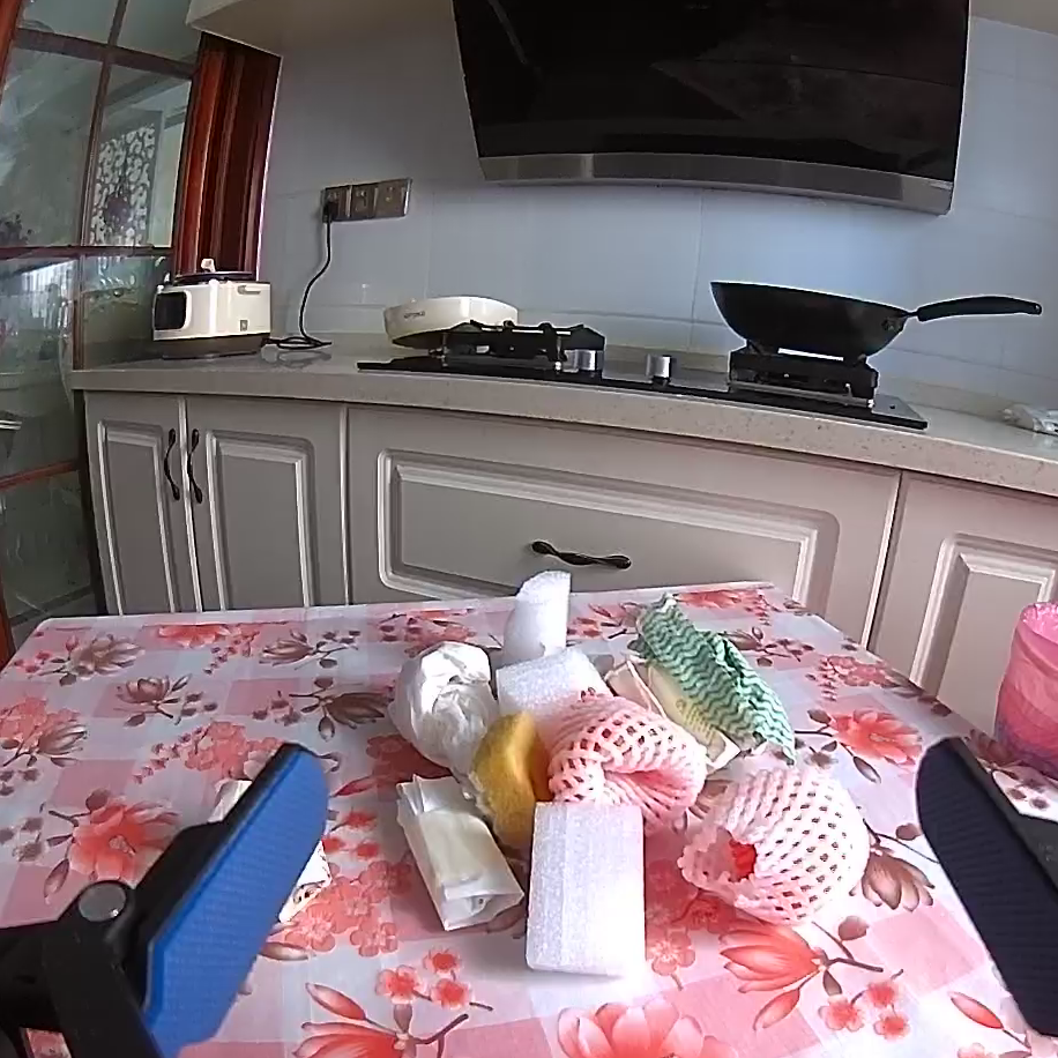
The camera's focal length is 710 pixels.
Comparing the counter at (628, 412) with the yellow sponge, the nearer to the camera is the yellow sponge.
In this image, the depth of the white wrapper is roughly 34.2 cm.
Seen from the camera, the black wok lies at a depth of 93.0 cm.
Of the green-striped cloth and the rice cooker, the one with the larger depth is the rice cooker.
The camera sees the white foam block at a depth of 29.6 cm.
The estimated depth of the floral tablecloth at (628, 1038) from the camera is 25.7 cm.
